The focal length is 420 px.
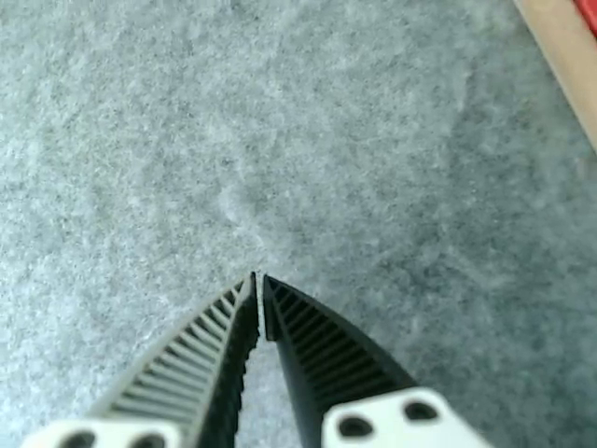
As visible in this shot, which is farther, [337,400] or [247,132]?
[247,132]

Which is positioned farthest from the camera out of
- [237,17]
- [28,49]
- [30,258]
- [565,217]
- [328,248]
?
[28,49]

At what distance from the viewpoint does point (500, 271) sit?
0.421 feet

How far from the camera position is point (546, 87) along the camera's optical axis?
130 mm

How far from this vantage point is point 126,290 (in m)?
0.175

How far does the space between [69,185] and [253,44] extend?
10.4 cm

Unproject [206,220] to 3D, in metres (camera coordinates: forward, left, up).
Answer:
(0.165, 0.035, 0.002)

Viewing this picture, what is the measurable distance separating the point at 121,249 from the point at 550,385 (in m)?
0.161

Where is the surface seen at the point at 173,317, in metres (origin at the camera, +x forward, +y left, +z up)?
(0.165, 0.048, -0.036)

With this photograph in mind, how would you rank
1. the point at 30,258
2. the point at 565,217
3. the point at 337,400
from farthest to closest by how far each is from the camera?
1. the point at 30,258
2. the point at 565,217
3. the point at 337,400

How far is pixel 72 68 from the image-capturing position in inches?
7.98

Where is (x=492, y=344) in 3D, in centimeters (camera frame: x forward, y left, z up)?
(12.7, -5.9, -3.6)

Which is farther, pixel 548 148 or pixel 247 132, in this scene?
pixel 247 132

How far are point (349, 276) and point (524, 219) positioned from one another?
0.186 ft

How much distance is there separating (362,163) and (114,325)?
120mm

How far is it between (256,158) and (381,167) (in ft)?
0.159

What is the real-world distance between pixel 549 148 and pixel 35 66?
0.232 m

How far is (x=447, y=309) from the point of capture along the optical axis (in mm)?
132

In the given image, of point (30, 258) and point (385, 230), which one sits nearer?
point (385, 230)

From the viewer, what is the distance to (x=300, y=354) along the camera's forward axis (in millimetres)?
96

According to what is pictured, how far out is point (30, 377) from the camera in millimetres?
187

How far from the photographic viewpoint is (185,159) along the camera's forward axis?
6.78 inches

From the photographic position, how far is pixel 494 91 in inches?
5.33
